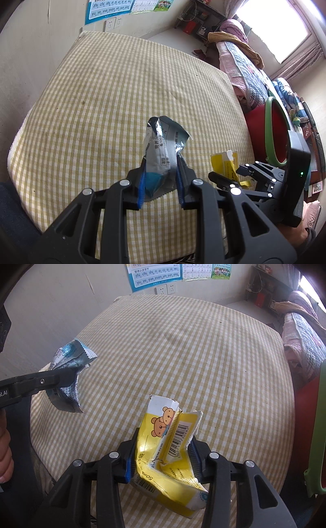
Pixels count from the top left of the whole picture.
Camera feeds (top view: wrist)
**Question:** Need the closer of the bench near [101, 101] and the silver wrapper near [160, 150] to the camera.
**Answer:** The silver wrapper is in front.

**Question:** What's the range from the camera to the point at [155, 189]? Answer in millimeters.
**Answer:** Its depth is about 96 mm.

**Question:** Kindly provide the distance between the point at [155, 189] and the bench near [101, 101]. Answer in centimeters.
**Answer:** I get 16.6 cm.

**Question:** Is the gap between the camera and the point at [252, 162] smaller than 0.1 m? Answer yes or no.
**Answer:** No

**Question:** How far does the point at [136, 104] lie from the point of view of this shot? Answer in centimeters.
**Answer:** I'd say 21.6 cm.

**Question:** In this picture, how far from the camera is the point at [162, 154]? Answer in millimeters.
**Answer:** 97 mm from the camera.

